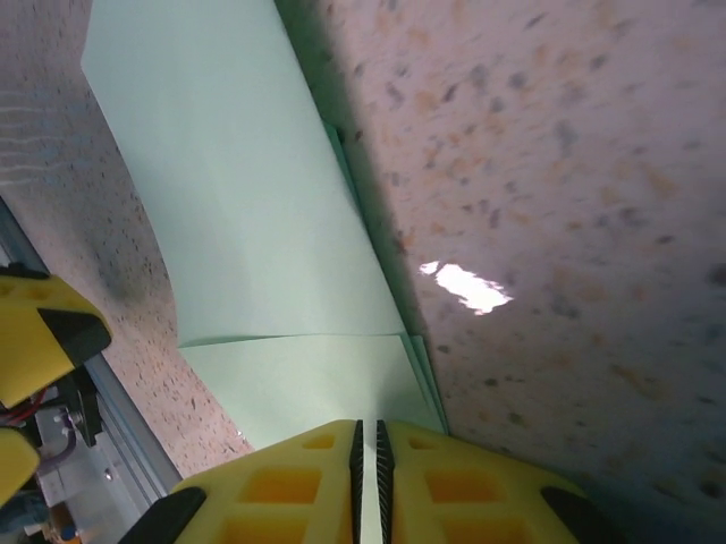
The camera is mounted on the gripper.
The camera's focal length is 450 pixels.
**Question:** What's the range from the camera to the paper at (239, 193)?
A. 11.1 cm B. 23.1 cm C. 5.3 cm
**Answer:** A.

**Question:** So how far away from us is the point at (419, 281) in this picture?
A. 7.9 cm B. 12.9 cm
**Answer:** A.

**Question:** What is the true 3D distance from the point at (419, 281) to the paper at (239, 193)?
A. 5.6 cm B. 3.5 cm
**Answer:** A.

**Question:** How much more depth does the point at (186, 239) have than the point at (416, 119)?
A. 11.6 cm B. 4.2 cm C. 7.0 cm
**Answer:** C.

**Question:** Estimate the extra distance from the camera to the point at (359, 193) compared with the point at (616, 440).
A. 2.3 cm B. 1.3 cm
**Answer:** A.

**Question:** Please give distance of the point at (616, 440) from the point at (359, 193).
A. 3.2 cm B. 5.8 cm
**Answer:** B.

